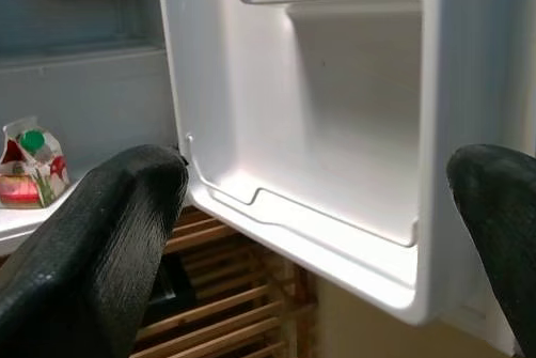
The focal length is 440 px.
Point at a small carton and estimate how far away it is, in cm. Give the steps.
Pixel: (30, 179)
Edges: (20, 119), (35, 208)
Apparent span = √((35 − 20)² + (208 − 119)²) = 90 px
Real span ≈ 12.0 cm
Distance from the camera = focal length × real span ÷ apparent span = 440 × 12.0 ÷ 90 = 58.7 cm
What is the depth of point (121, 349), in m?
0.070
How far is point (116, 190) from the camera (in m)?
0.072
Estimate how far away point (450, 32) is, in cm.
25.4
